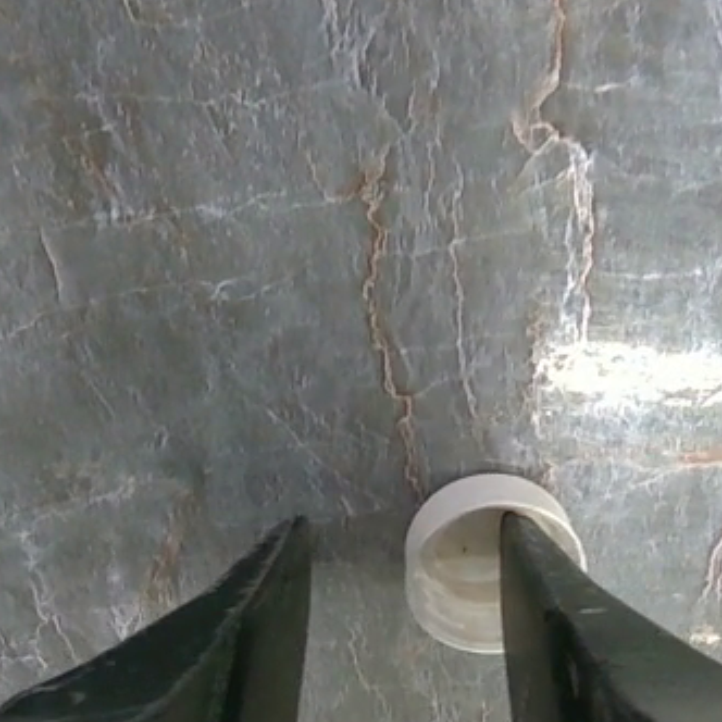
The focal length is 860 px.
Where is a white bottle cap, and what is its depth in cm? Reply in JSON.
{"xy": [472, 559], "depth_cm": 15.5}
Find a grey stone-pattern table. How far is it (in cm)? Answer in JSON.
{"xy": [33, 229], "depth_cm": 12.8}
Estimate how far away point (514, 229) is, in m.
0.130
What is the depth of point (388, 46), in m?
0.119
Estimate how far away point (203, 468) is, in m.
0.146
